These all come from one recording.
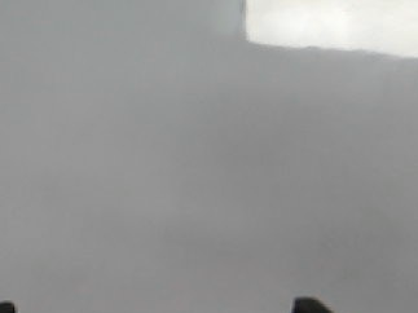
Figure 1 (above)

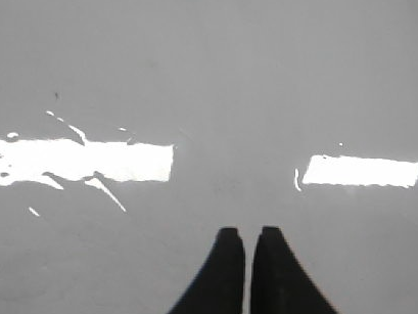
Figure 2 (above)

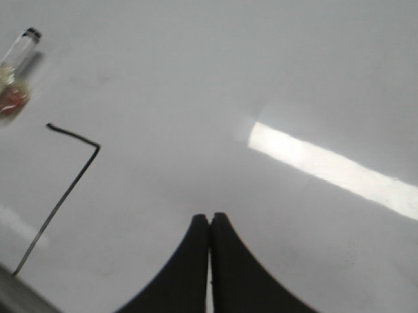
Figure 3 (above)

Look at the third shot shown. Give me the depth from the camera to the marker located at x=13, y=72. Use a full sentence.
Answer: The distance from the camera to the marker located at x=13, y=72 comes out to 31.6 centimetres.
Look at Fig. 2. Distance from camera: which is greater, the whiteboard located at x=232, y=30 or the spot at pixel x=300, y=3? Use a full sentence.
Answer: Checking the whiteboard located at x=232, y=30 against the spot at pixel x=300, y=3, the farther from the camera turns out to be the spot at pixel x=300, y=3.
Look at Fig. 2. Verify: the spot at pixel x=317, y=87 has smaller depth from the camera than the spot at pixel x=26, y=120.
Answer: no
